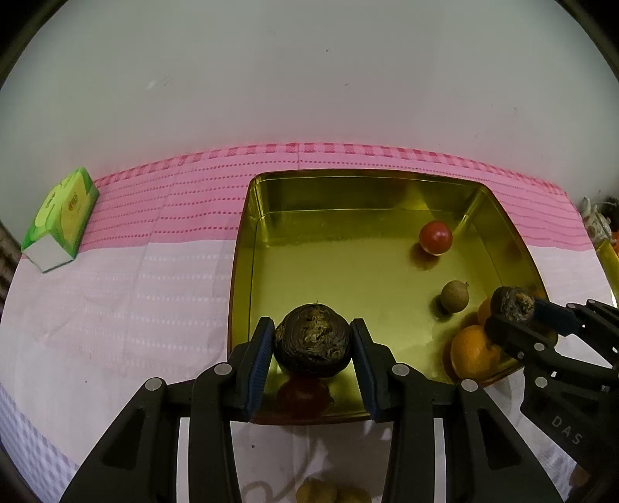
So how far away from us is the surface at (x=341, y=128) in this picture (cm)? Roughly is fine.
Roughly 27 centimeters
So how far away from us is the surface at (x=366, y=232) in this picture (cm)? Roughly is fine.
Roughly 21 centimeters
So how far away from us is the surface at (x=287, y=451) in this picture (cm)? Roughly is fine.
Roughly 12 centimeters
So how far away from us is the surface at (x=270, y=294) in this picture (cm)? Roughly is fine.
Roughly 18 centimeters
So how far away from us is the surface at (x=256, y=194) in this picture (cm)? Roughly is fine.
Roughly 19 centimeters
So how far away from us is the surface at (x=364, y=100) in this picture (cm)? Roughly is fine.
Roughly 24 centimeters
